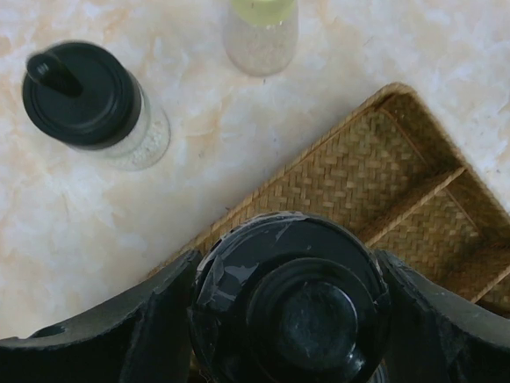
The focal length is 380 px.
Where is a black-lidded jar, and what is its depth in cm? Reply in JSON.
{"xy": [89, 104], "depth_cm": 22.2}
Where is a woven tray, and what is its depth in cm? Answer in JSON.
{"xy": [384, 177], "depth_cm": 34.9}
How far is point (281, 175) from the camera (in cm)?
28.0
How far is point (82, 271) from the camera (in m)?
0.32
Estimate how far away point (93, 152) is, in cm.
25.0
